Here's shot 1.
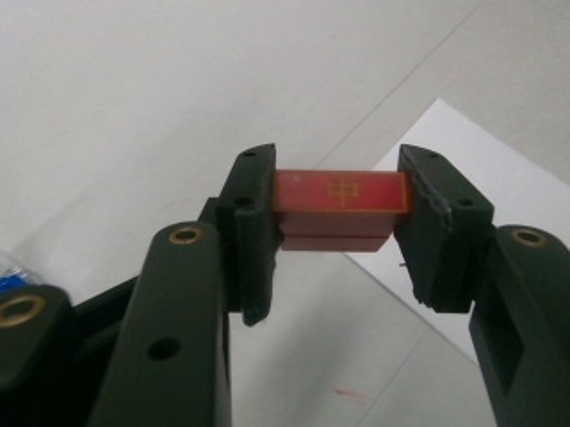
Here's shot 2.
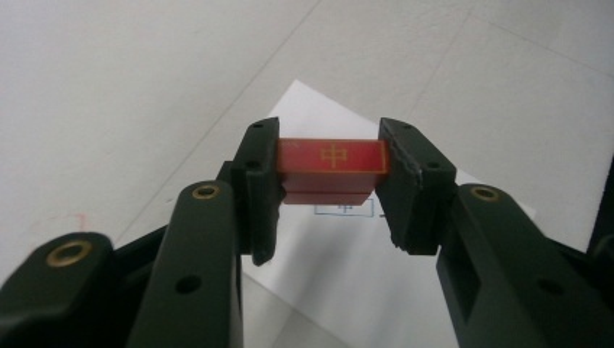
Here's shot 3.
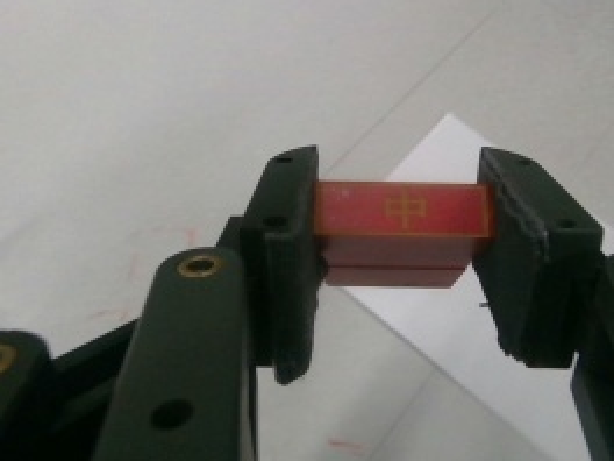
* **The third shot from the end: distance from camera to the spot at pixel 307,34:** 24.0 cm
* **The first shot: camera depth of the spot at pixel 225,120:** 21.9 cm
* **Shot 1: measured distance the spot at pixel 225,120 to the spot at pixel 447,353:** 16.3 cm
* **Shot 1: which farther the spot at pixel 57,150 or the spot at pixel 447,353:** the spot at pixel 57,150
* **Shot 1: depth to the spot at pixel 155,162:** 21.0 cm
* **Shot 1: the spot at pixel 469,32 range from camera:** 23.4 cm
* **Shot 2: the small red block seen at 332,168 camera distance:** 8.4 cm
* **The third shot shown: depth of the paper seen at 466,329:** 20.2 cm
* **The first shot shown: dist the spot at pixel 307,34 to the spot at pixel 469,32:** 10.2 cm
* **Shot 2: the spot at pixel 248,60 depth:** 19.7 cm
